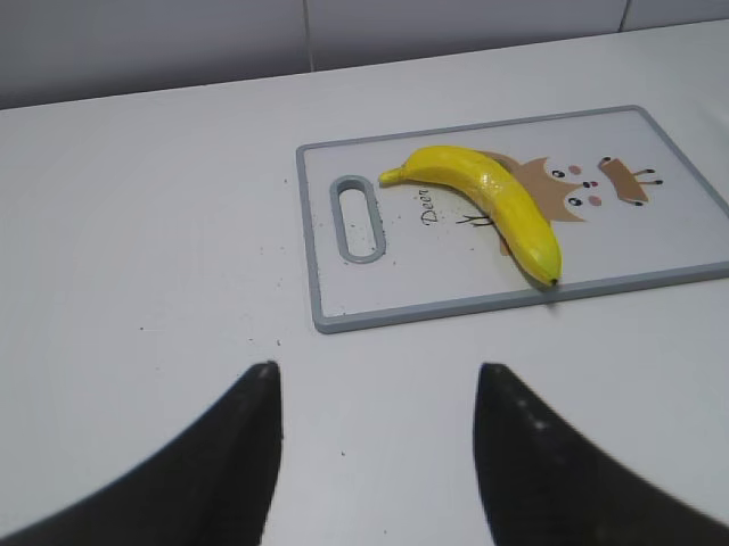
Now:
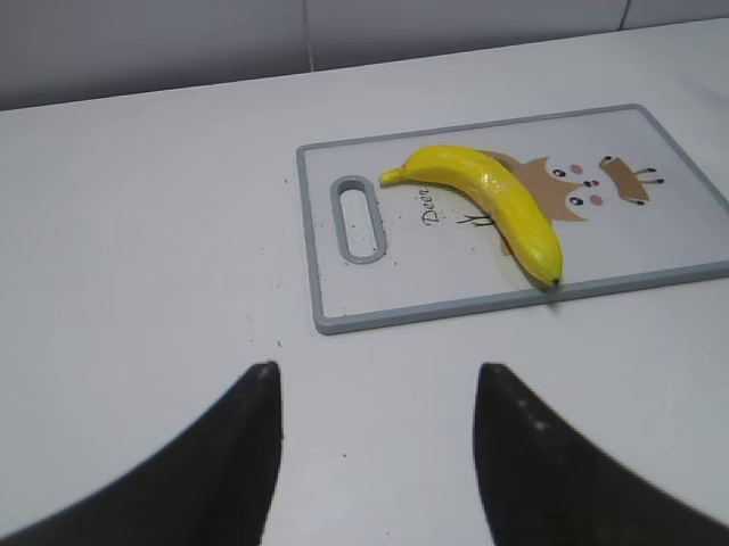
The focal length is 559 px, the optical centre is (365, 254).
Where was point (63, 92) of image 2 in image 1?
[63, 91]
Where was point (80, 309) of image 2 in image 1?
[79, 308]
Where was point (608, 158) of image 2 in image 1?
[607, 159]
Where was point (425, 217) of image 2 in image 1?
[424, 217]
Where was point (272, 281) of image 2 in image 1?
[272, 280]
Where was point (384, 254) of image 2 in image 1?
[383, 253]
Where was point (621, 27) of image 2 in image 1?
[621, 29]
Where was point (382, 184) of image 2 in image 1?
[381, 184]
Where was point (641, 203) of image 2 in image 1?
[640, 203]
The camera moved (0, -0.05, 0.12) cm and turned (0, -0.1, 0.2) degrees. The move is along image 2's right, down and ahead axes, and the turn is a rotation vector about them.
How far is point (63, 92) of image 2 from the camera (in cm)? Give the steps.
Same point in image 1: (63, 91)
Lens distortion: small
With the camera's turn undone = (63, 91) rotated by (0, 0.1, -0.2) degrees = (64, 92)
Parallax in x = 64 - 63 = 1 px, too small to triangulate
Estimated depth ≈ 68.7 cm
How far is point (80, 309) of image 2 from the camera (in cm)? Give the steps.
Same point in image 1: (79, 308)
Lens distortion: small
With the camera's turn undone = (79, 308) rotated by (0, 0.1, -0.2) degrees = (80, 309)
Parallax in x = 80 - 80 = 0 px, too small to triangulate
Estimated depth ≈ 45.0 cm
